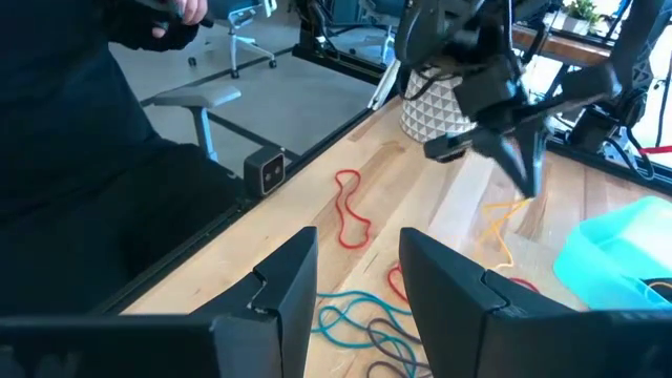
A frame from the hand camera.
Prompt: Looking at the image, how far left or right of the fingertips is the teal bin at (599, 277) (centimetres)? Use a full sentence.
Response: The sideways correction needed to align the end effector with the teal bin is 26.1 cm to the right.

Prompt: From the end effector's own viewpoint, up or down to point at the teal bin? Use a full sentence.
Response: From the wrist cam's viewpoint, getting the tool on the teal bin means going down.

Prompt: How much farther forward along the tool axis is the teal bin than the fingertips (centimetres)? Use a full sentence.
Response: Along the tool axis, the teal bin sits beyond the tool tip by 19.7 cm.

